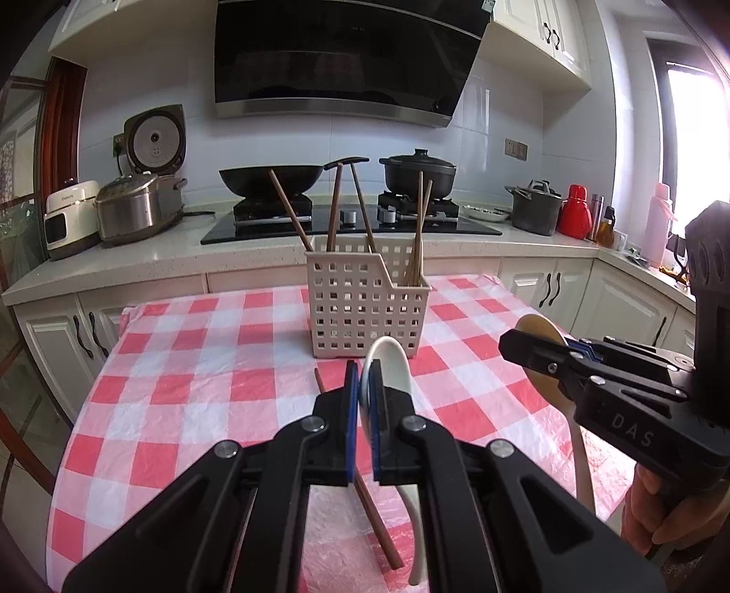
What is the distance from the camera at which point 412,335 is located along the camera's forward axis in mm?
362

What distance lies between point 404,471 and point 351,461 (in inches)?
0.61

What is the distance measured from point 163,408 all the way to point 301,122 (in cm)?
102.9

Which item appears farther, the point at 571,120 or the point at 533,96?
the point at 533,96

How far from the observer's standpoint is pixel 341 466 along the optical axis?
0.068 m

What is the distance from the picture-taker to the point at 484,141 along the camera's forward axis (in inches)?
44.46

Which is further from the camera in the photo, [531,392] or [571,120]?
[571,120]

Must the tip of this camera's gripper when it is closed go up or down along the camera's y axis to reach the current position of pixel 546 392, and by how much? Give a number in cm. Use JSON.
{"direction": "down", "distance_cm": 1.8}

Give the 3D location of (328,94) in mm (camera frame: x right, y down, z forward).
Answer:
(-122, -709, 778)

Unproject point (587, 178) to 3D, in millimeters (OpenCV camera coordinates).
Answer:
(1139, -623, 995)

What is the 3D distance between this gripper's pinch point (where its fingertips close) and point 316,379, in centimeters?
22.0

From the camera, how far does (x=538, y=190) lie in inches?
32.15

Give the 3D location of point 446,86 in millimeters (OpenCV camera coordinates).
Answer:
(314, -810, 806)

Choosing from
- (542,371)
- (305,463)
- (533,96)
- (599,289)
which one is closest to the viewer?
(305,463)

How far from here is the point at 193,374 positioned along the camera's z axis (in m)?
0.315

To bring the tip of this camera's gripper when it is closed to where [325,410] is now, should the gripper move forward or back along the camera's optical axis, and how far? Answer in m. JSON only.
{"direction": "back", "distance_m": 0.040}

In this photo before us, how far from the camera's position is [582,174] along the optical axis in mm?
1015

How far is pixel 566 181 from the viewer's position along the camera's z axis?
3.728 ft

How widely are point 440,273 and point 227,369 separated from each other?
1.687 feet

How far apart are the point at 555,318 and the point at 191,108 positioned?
1.641m

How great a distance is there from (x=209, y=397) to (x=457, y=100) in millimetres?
1208

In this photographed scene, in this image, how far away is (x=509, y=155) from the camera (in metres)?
1.197

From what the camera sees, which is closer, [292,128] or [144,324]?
[144,324]

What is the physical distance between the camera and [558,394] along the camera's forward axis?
121 mm

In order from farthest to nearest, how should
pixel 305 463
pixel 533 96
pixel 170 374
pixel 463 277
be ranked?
pixel 533 96 → pixel 463 277 → pixel 170 374 → pixel 305 463

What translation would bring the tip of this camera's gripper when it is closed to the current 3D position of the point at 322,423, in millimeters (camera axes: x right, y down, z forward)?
(-12, 3, -51)

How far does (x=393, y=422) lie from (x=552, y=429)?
0.297 meters
